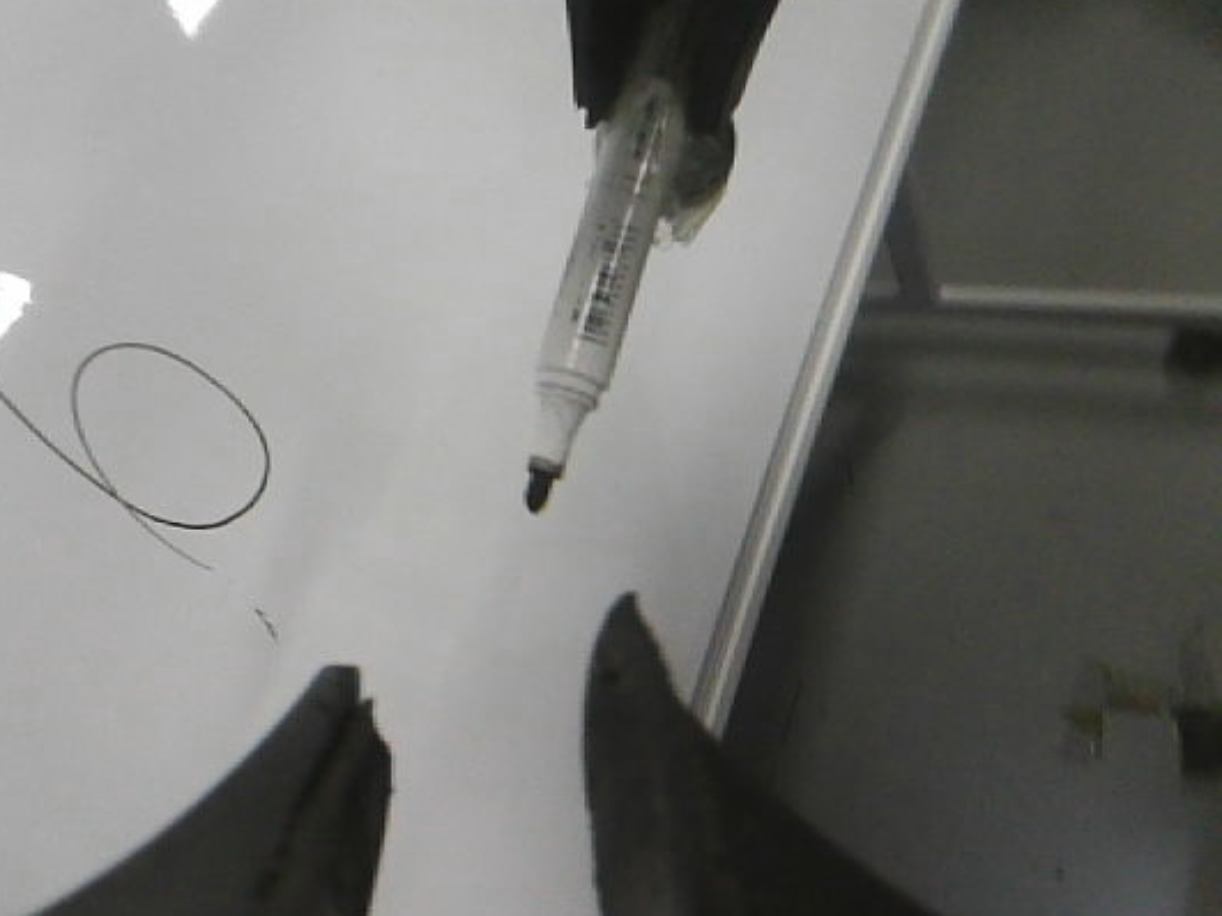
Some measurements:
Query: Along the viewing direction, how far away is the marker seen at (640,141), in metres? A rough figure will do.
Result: Roughly 0.21m from the viewpoint.
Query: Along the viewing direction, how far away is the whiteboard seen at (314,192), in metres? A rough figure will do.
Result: Roughly 0.39m from the viewpoint.
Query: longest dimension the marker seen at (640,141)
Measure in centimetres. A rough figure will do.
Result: Estimated 8cm.
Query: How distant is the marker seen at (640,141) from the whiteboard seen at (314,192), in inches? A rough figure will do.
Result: It comes to 8in.
